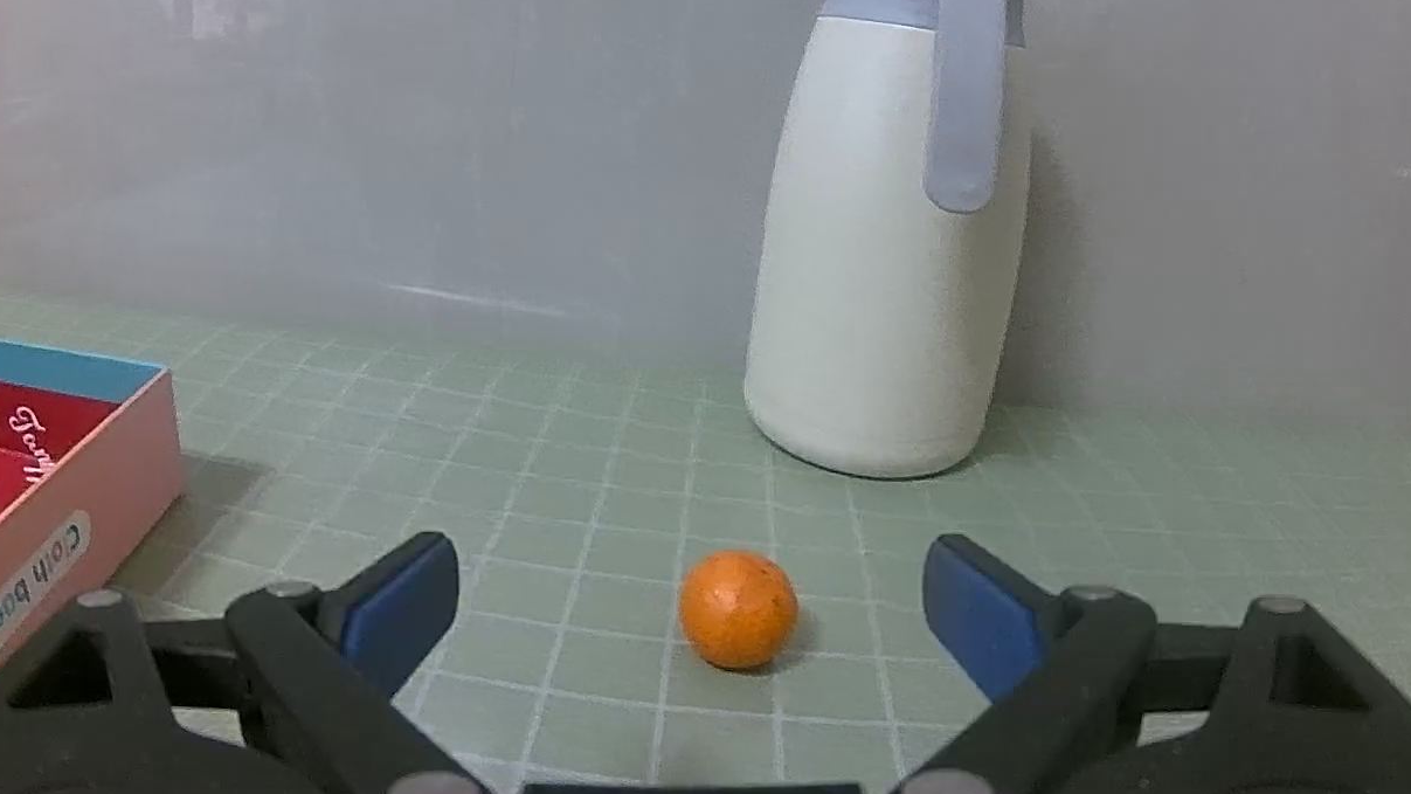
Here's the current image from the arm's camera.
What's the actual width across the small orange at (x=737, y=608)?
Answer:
3.7 cm
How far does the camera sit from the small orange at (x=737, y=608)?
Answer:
25.7 cm
